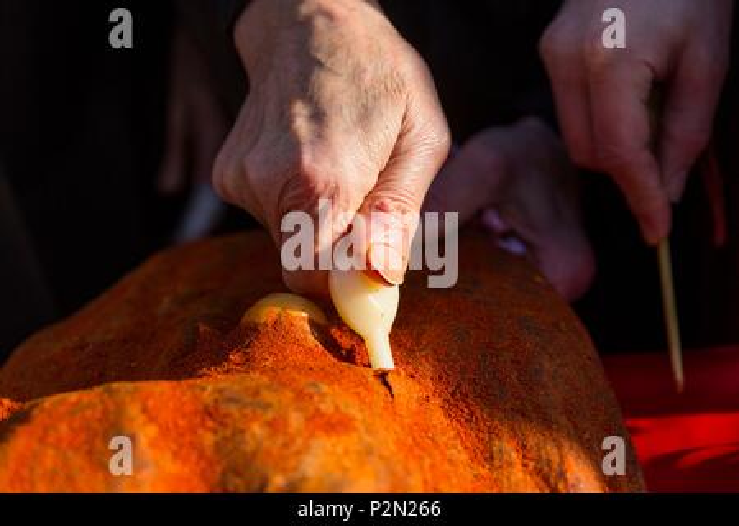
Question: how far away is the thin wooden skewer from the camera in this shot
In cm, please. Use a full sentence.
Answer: The thin wooden skewer has a depth from the camera of 73.0 cm.

